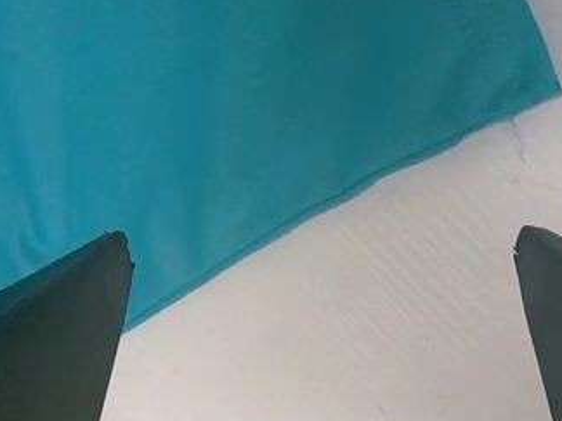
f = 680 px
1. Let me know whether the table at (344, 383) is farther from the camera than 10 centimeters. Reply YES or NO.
YES
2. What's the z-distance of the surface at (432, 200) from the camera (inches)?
9.1 inches
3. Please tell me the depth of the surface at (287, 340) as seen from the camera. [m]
0.292 meters
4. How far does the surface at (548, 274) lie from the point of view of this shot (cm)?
12.7 centimeters
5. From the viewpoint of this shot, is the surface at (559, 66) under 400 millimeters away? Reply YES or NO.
YES
